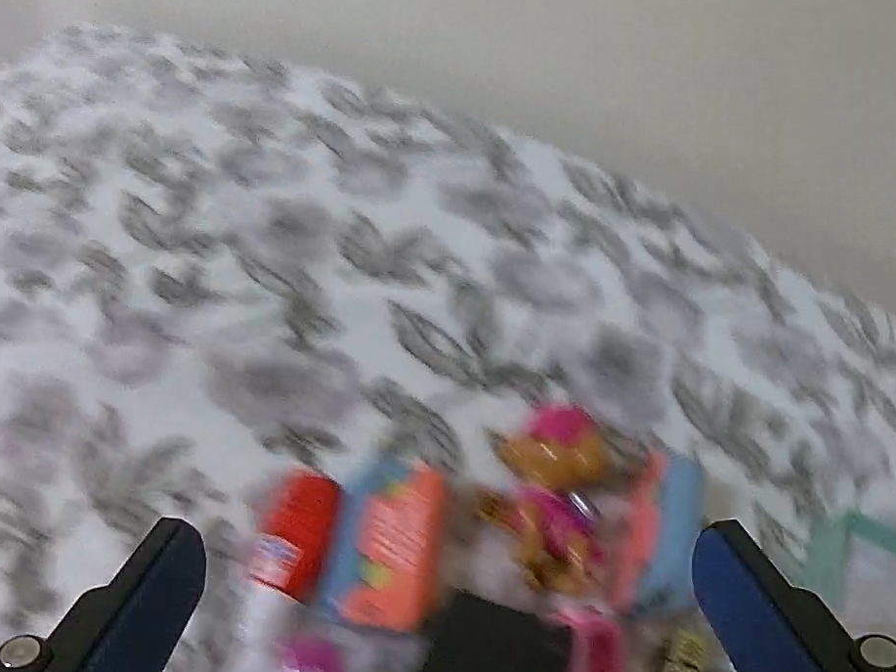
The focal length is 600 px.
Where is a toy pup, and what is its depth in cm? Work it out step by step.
Position in the image: (564, 454)
Edge pixels: (534, 588), (551, 406)
Size in the image = sqrt((551 - 534)^2 + (588 - 406)^2) = 183 px
Physical size: about 7.6 cm
Depth = focal length * physical size / size in the image = 600 * 7.6 / 183 = 24.9 cm
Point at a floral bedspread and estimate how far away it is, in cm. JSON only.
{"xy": [135, 278], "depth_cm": 31.1}
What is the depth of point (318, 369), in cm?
28.9
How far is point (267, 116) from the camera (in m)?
0.43
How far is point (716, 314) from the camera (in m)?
0.34
